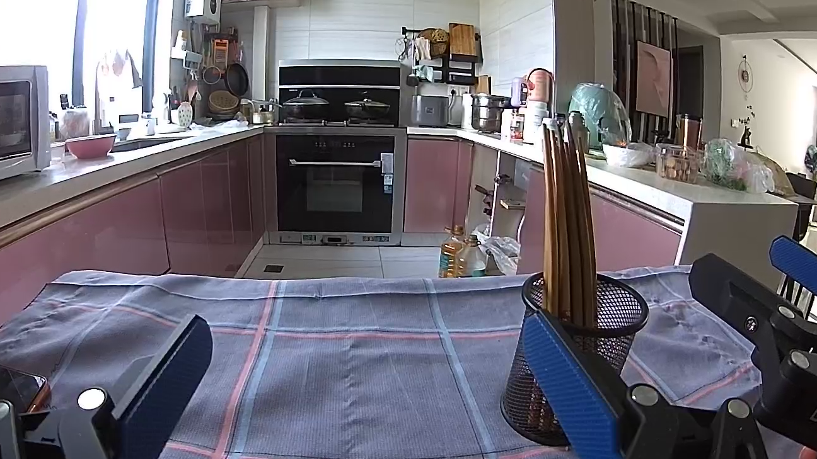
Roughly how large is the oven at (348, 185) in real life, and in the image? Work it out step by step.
True span: about 83.2 cm
Edge pixels: (275, 183), (404, 187)
Span in pixels = sqrt((404 - 275)^2 + (187 - 183)^2) = 129 px
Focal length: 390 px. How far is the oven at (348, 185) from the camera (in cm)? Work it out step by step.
Distance from the camera = focal length * true span / span in pixels = 390 * 83.2 / 129 = 251.5 cm
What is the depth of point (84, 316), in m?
0.305
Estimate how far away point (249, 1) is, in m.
2.473
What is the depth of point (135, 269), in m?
0.897
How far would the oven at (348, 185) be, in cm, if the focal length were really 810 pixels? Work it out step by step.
Distance from the camera = focal length * true span / span in pixels = 810 * 83.2 / 129 = 522.4 cm
